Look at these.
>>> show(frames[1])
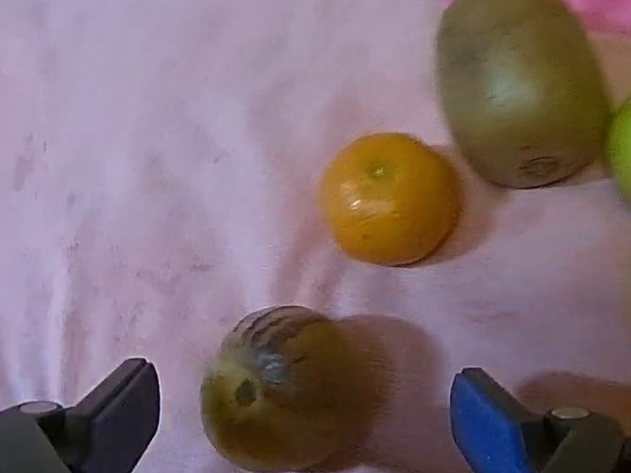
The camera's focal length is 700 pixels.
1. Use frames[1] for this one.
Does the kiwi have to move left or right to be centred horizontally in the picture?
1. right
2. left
2
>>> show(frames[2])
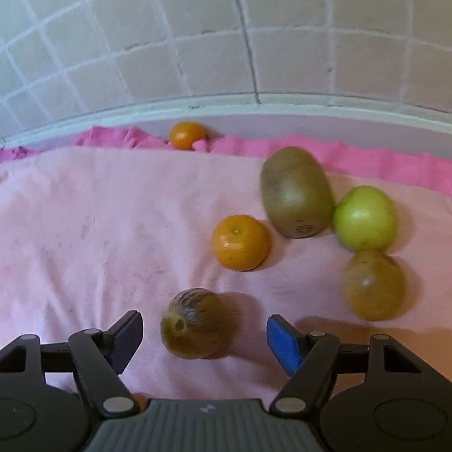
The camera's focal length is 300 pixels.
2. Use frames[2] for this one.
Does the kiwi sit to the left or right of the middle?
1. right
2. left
1
